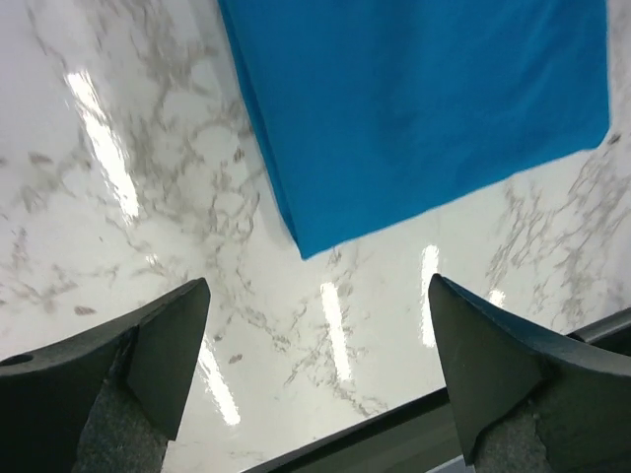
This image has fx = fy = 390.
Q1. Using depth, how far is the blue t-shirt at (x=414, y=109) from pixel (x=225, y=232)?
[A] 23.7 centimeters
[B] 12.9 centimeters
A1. B

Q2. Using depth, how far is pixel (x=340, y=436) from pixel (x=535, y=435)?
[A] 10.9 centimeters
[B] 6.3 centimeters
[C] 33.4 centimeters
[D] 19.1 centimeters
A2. C

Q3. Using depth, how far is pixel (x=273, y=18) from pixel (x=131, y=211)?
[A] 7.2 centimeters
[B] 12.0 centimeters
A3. B

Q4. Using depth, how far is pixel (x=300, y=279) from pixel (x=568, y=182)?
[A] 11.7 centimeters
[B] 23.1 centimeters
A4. B

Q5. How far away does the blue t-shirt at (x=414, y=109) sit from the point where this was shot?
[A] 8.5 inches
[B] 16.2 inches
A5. A

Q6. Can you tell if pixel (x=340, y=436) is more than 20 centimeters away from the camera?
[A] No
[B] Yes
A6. B

